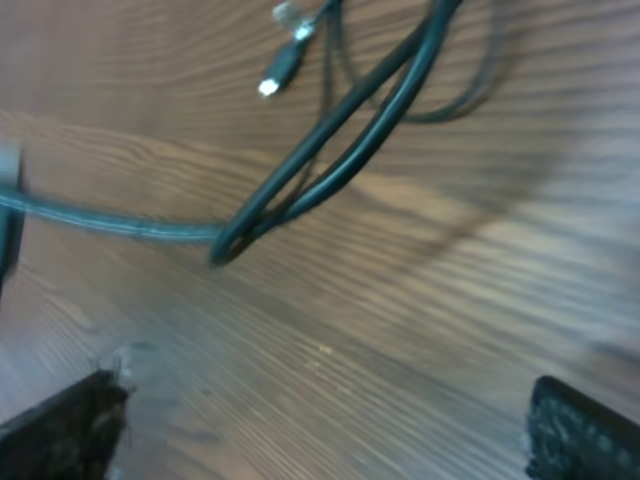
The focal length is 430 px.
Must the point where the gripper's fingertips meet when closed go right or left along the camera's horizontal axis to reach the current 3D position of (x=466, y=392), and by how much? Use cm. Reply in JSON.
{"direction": "right", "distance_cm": 5.1}

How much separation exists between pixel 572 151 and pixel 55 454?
0.515ft

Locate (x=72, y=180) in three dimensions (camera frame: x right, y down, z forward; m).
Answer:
(-0.239, -0.057, 0.423)

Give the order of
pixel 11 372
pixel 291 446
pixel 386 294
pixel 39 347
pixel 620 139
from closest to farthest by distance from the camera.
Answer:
pixel 620 139, pixel 386 294, pixel 291 446, pixel 39 347, pixel 11 372

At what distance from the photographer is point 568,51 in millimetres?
142

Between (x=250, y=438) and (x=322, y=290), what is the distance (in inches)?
3.72

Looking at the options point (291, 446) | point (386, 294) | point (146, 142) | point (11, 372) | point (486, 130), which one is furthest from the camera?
point (11, 372)

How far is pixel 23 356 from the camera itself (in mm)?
483

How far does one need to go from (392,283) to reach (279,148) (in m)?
0.100

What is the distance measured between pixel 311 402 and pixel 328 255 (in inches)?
2.77

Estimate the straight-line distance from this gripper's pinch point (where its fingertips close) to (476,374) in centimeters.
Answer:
8.3

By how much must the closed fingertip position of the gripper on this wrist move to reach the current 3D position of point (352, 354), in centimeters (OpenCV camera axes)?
(1.2, 1.6, 9.7)

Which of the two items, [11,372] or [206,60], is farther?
[11,372]

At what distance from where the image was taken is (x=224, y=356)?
25.1 cm

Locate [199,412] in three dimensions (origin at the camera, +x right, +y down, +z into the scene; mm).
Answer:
(-73, 104, 264)

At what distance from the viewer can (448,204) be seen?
6.58 inches

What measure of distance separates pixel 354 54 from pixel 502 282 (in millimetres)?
125

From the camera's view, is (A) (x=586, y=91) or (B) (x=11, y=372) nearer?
(A) (x=586, y=91)

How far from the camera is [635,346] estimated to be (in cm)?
12.5

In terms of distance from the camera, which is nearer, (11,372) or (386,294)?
(386,294)

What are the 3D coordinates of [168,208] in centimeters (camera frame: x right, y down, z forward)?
(-10.4, -2.2, 30.2)

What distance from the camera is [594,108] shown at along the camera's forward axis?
0.447ft

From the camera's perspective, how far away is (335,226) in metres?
0.204

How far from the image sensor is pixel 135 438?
12.28 inches

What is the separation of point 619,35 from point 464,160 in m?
0.061

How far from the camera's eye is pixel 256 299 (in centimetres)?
23.6

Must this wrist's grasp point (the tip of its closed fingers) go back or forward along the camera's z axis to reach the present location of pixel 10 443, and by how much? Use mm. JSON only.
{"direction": "back", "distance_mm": 32}
